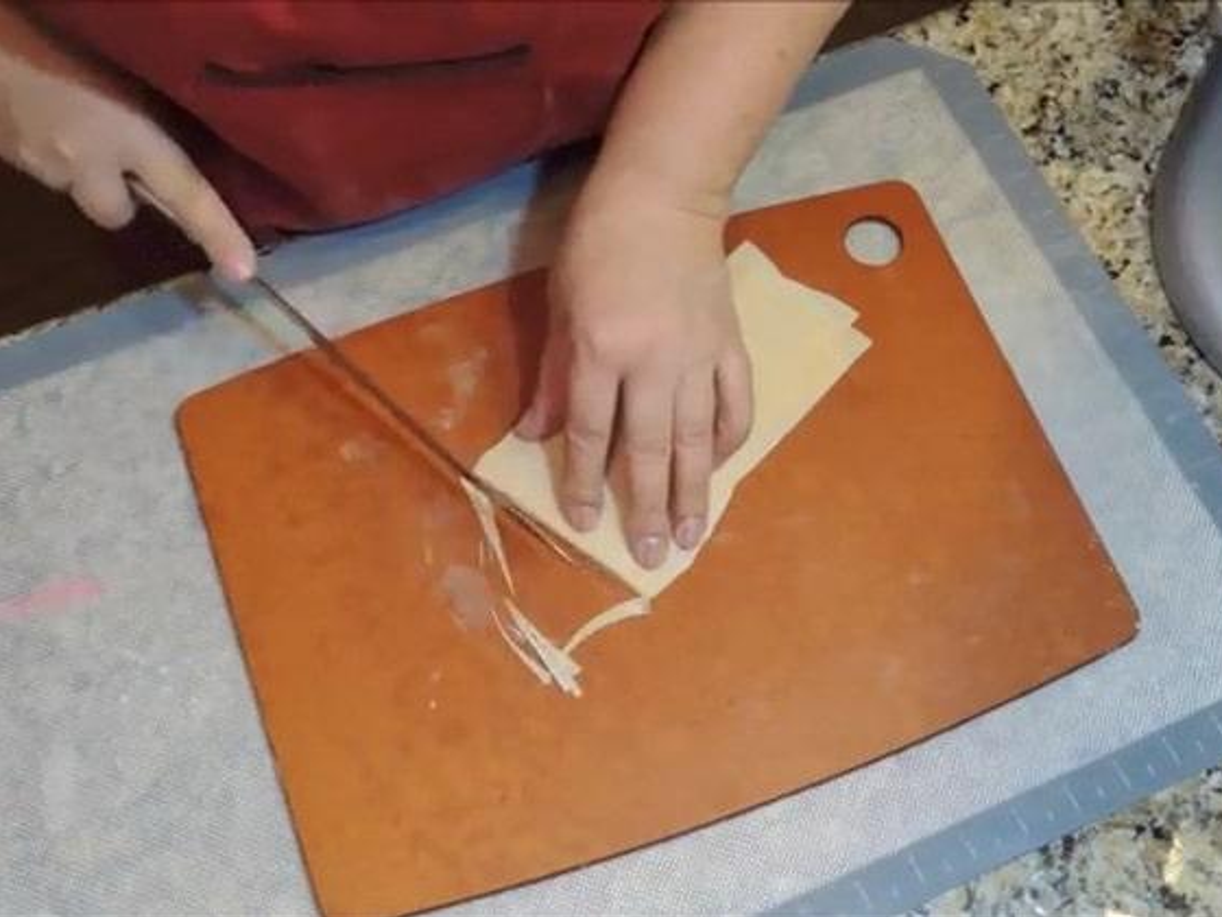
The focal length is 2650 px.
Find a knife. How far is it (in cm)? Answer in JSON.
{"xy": [389, 402], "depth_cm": 119.7}
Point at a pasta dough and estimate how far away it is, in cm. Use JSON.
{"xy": [782, 396], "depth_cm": 120.1}
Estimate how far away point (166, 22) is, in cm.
104.6
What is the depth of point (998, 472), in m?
1.197
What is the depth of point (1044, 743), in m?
1.164
